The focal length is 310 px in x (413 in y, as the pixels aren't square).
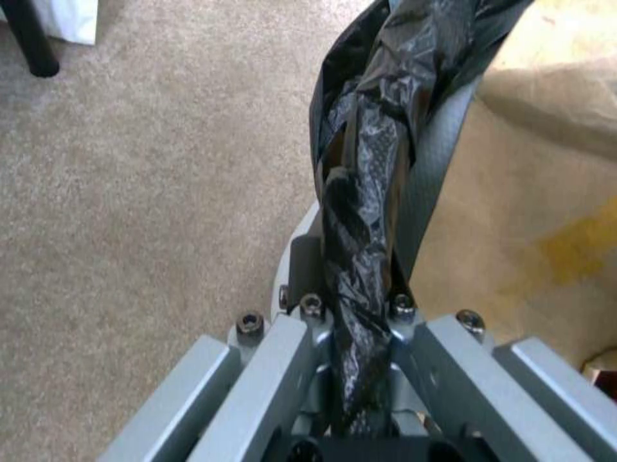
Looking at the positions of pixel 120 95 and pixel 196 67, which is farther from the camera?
pixel 196 67

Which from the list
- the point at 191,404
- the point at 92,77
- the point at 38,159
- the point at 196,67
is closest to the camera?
the point at 191,404

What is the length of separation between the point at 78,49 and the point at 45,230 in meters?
0.17

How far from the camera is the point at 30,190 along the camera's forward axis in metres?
0.30

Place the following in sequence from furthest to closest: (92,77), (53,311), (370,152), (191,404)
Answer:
1. (92,77)
2. (53,311)
3. (370,152)
4. (191,404)

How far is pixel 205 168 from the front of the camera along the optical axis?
14.24 inches

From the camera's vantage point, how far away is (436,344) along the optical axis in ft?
0.28

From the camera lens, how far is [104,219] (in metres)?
0.31

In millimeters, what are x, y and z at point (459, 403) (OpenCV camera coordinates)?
(38, 33, 78)

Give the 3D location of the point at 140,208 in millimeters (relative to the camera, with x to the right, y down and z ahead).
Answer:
(-175, -17, 326)

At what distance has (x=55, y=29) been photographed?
0.34 m

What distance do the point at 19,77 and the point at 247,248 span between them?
27.4 centimetres

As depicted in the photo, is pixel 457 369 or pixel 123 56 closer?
pixel 457 369

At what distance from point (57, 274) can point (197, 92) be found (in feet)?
0.69

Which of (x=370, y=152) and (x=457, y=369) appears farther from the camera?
(x=370, y=152)

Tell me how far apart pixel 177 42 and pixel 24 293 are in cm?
27.3

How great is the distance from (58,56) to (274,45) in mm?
259

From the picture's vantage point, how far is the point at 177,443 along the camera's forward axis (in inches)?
2.71

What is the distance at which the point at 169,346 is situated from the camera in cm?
29.6

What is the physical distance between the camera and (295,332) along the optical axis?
0.291ft

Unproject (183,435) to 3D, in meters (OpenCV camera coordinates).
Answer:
(-0.028, 0.035, 0.071)

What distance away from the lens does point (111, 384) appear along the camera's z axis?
0.897 ft

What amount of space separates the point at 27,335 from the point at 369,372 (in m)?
0.31
